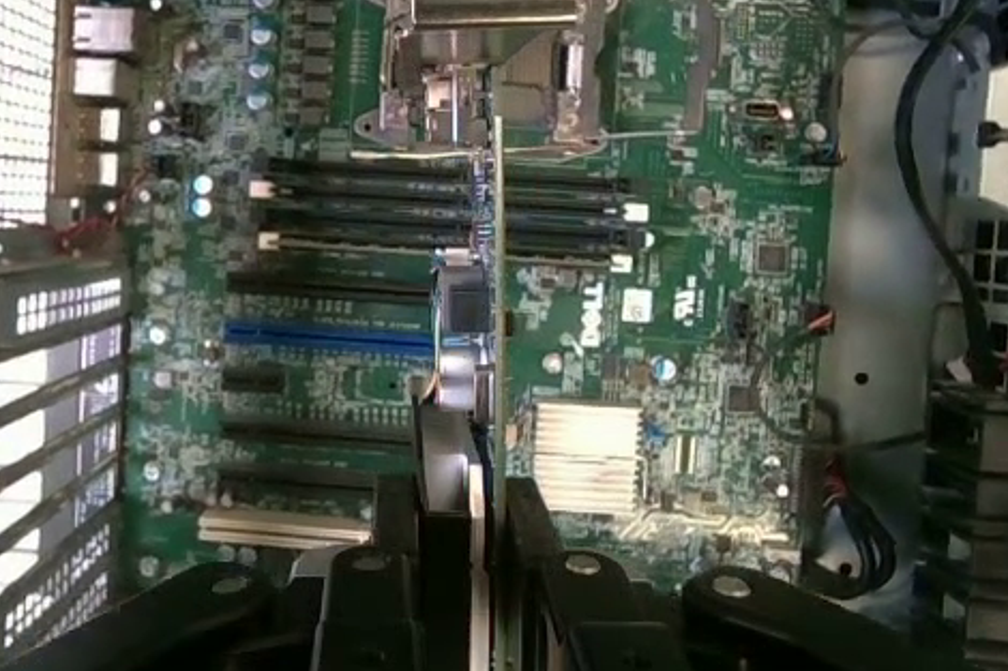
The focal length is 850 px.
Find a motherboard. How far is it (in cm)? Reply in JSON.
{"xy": [297, 213], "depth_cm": 34.4}
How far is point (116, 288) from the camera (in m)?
0.340
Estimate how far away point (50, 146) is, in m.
0.318
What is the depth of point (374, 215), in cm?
34.4
